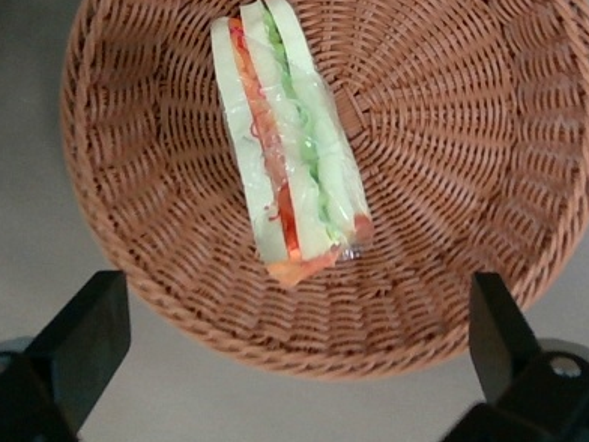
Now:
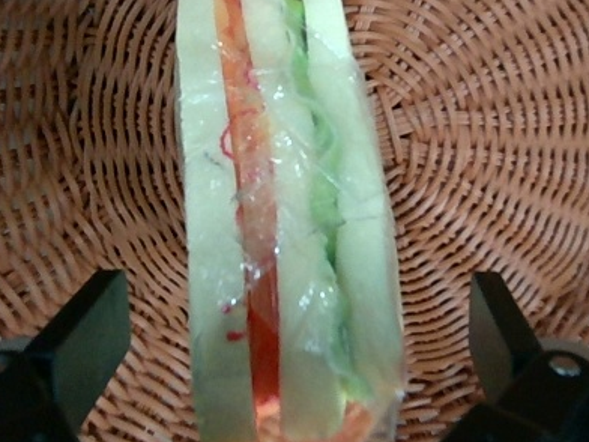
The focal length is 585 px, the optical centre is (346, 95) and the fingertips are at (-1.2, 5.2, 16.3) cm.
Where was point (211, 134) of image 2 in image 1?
[244, 127]
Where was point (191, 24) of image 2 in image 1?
[222, 69]
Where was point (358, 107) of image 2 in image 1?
[321, 99]
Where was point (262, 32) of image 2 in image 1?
[263, 66]
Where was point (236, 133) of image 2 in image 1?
[258, 124]
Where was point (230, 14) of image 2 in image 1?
[243, 59]
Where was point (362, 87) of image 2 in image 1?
[323, 88]
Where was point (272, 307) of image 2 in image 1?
[289, 204]
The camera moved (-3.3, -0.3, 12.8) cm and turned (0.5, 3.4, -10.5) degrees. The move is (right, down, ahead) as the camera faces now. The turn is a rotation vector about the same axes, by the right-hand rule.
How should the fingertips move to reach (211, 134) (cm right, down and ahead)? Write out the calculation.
Match in image 1: (244, 127)
Lens distortion: small
With the camera's turn undone = (244, 127) rotated by (-0.5, -3.4, 10.5) degrees = (203, 110)
Parallax in y = 110 - 134 = -24 px
Pixels from centre = 110 - 95 = 15 px
Depth = (focal length * move down - pixels from centre * move ahead) / parallax = (585 * (-0.3) - 15 * 12.8) / (-24) = (-175.5 - 192) / (-24) = -367.5 / (-24) = 15.3 cm
Right of the camera = (x - centre x) * depth / focal length = (211 - 346) * 15.3 / 585 = -3.5 cm
Down from the camera = (y - centre y) * depth / focal length = (134 - 95) * 15.3 / 585 = 1.0 cm
From the fingertips = (right, down, depth) - fingertips = (-3.5, 1.0, 15.3) - (-1.2, 5.2, 16.3) = (-2.3, -4.2, -1.0) cm
Between the fingers? no
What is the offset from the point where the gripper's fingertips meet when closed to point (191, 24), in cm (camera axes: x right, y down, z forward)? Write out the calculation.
Match in image 1: (222, 69)
Lens distortion: small
With the camera's turn undone = (222, 69) rotated by (-0.5, -3.4, 10.5) degrees = (192, 48)
Parallax in y = 48 - 24 = 24 px
Pixels from centre = 48 - 95 = -47 px
Depth = (focal length * move down - pixels from centre * move ahead) / parallax = (585 * (-0.3) - (-47) * 12.8) / 24 = (-175.5 - (-601.6)) / 24 = 426.1 / 24 = 17.8 cm
Right of the camera = (x - centre x) * depth / focal length = (191 - 346) * 17.8 / 585 = -4.7 cm
Down from the camera = (y - centre y) * depth / focal length = (24 - 95) * 17.8 / 585 = -2.2 cm
From the fingertips = (right, down, depth) - fingertips = (-4.7, -2.2, 17.8) - (-1.2, 5.2, 16.3) = (-3.5, -7.4, 1.5) cm
Between the fingers? no
